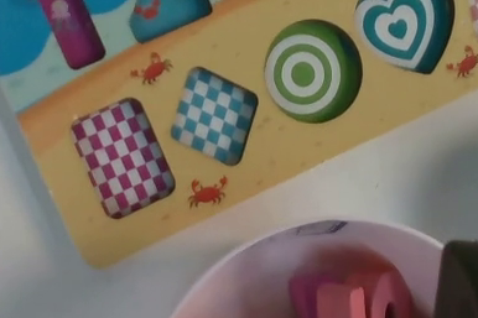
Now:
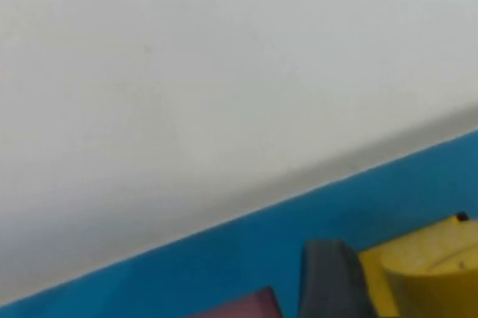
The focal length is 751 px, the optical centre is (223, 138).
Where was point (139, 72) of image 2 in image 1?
out of view
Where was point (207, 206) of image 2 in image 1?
out of view
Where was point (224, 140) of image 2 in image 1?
out of view
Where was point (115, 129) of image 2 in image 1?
out of view
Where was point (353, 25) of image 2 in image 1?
out of view
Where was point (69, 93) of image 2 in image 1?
out of view
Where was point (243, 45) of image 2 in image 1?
out of view
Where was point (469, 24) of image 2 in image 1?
out of view
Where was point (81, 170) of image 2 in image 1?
out of view
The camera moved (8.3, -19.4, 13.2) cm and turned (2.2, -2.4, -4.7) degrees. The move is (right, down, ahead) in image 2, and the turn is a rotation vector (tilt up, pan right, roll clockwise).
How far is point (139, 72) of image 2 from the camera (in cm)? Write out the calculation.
Same point in image 1: out of view, so can't triangulate
Estimated depth ≈ 15.5 cm
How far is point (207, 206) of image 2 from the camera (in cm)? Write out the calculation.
Same point in image 1: out of view, so can't triangulate
Estimated depth ≈ 15.4 cm
